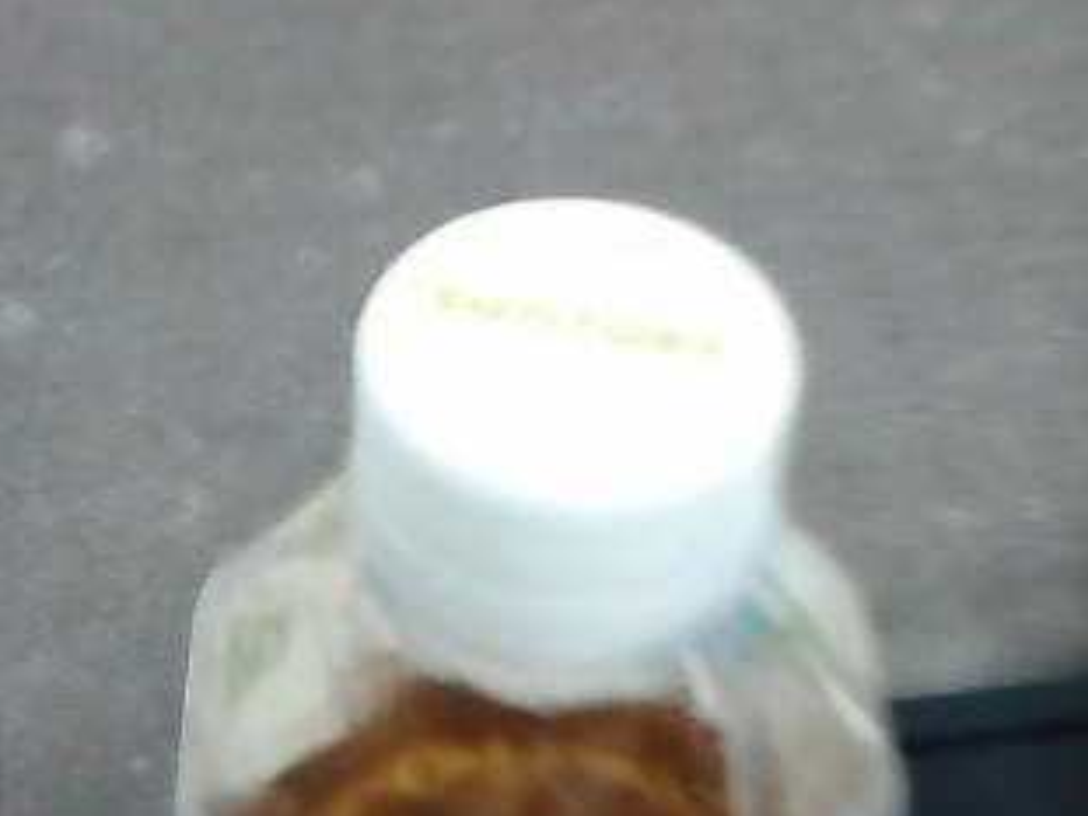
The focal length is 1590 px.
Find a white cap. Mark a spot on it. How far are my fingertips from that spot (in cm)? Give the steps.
Where the fingertips would meet: at (595, 738), depth ~ 12.3 cm
White cap: at (575, 369), depth ~ 10.2 cm
Forward = object depth - fingertip depth = 10.2 - 12.3 = -2.1 cm
Right of the fingertips ~ -0.1 cm
Down from the fingertips ~ -2.9 cm
Distance = sqrt(forward**2 + right**2 + down**2) = sqrt((-2.1)**2 + (-0.1)**2 + (-2.9)**2) = 3.6 cm
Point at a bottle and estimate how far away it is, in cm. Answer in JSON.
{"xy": [544, 793], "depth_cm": 11.6}
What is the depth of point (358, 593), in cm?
12.3
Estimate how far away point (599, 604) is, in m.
0.104
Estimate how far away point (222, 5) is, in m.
0.514
